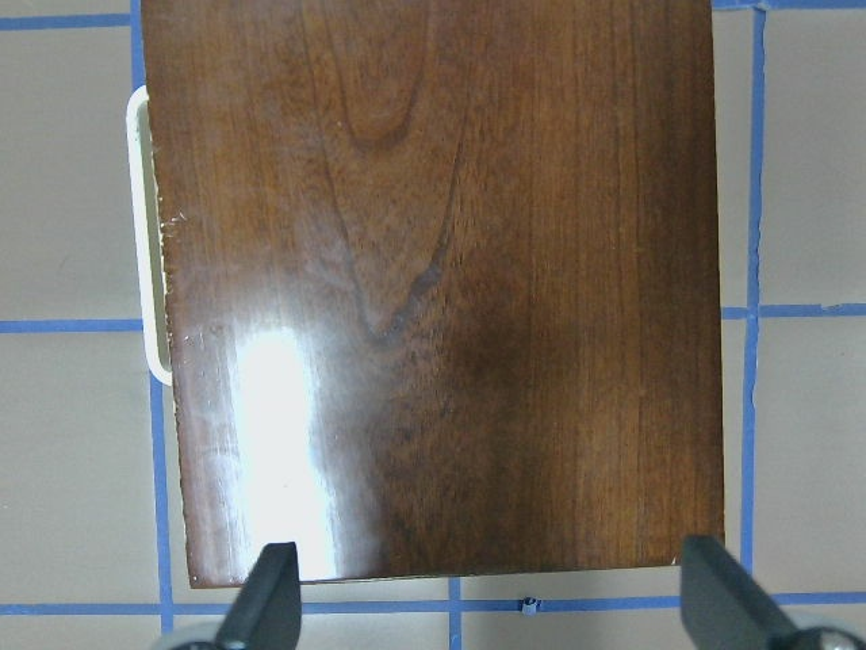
### Suppose the image is mirrored across its horizontal midline. Is the pale handle then left or right of centre?
Left.

### If this photo were printed on thin paper and viewed from the front, which side would the pale handle be on, left or right?
Left.

